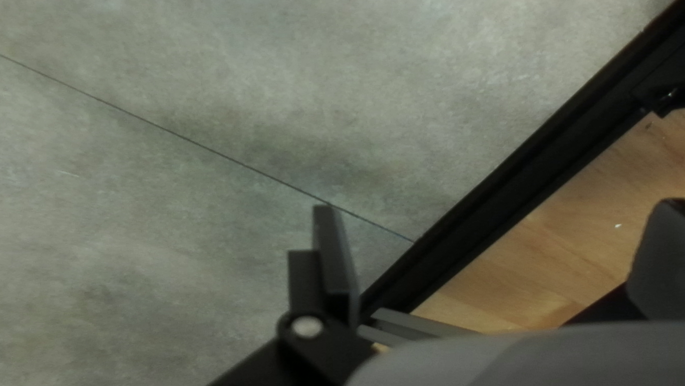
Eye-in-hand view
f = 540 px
How far does the point at (331,189) lie from the point of view of this shot? -> about 26.9 centimetres
What's the camera depth reading for the point at (205,284)? -> about 30.0 centimetres
Distance from the point at (331,189) to the point at (305,259)? -> about 13.7 centimetres
